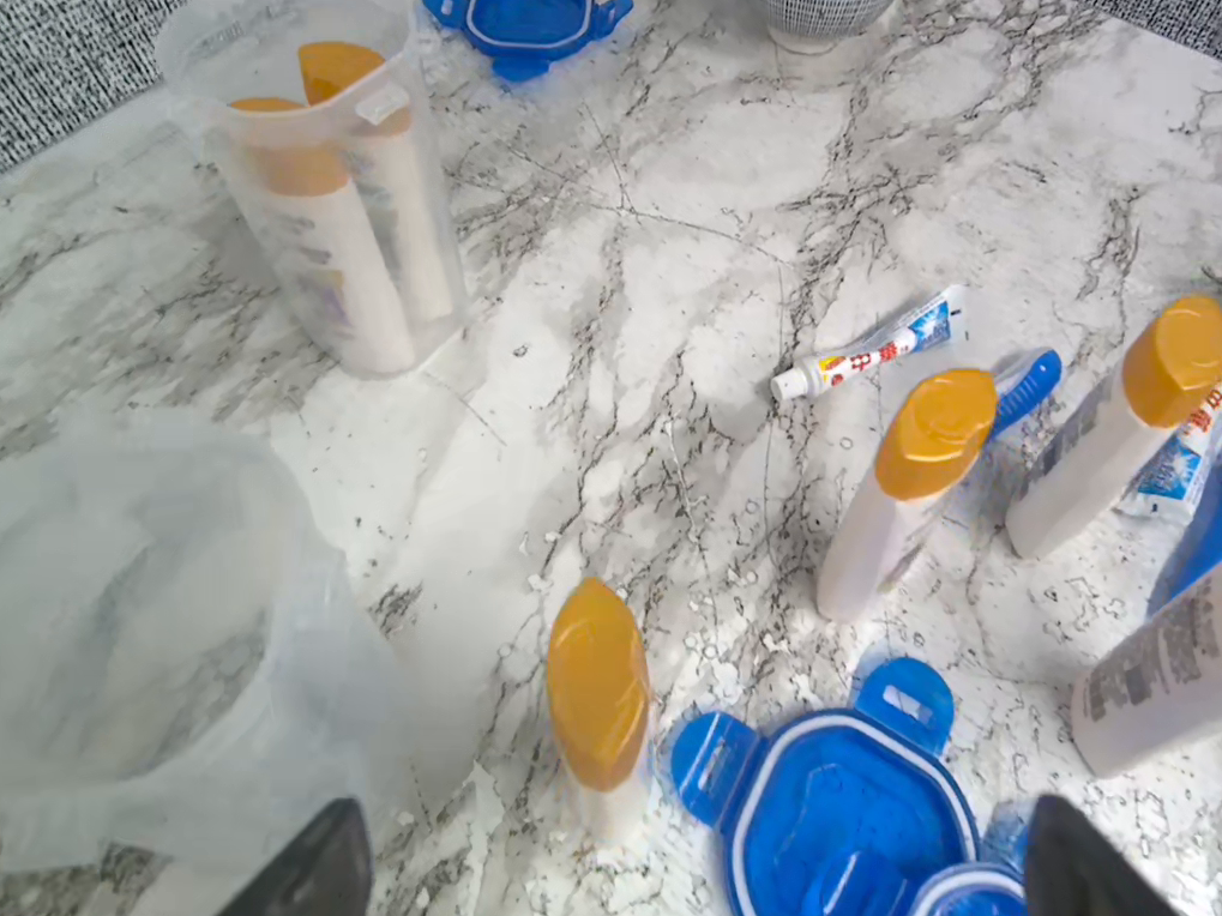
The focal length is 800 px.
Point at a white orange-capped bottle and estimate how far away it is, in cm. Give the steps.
Position in the image: (601, 698)
Edge pixels: (552, 719), (652, 704)
Span in the image = √((652 - 552)² + (719 - 704)²) = 101 px
Real span ≈ 2.2 cm
Depth = focal length × real span / span in the image = 800 × 2.2 / 101 = 17.4 cm
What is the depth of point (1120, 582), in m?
0.33
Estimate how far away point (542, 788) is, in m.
0.27
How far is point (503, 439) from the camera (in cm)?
33.8
